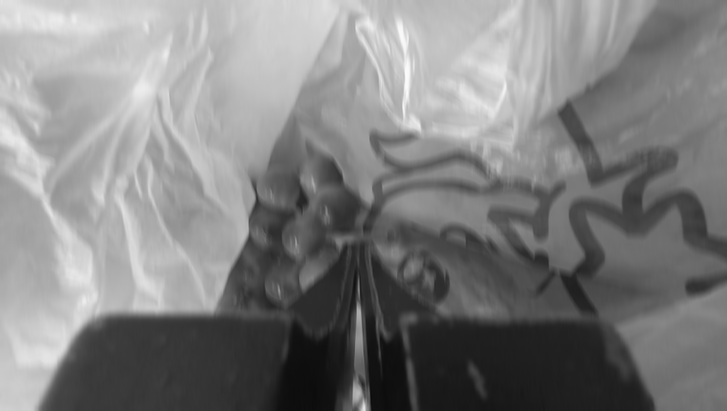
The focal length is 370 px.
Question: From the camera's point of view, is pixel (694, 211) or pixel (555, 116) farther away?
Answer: Pixel (555, 116).

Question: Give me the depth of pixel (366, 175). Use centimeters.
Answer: Around 14.4 cm.

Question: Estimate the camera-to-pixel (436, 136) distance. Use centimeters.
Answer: Around 11.9 cm.

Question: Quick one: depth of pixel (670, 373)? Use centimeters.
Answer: Around 9.7 cm.

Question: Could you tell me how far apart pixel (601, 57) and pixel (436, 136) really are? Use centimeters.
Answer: Around 4.7 cm.

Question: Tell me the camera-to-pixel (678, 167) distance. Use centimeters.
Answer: Around 8.7 cm.

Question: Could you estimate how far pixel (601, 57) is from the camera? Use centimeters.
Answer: Around 9.0 cm.

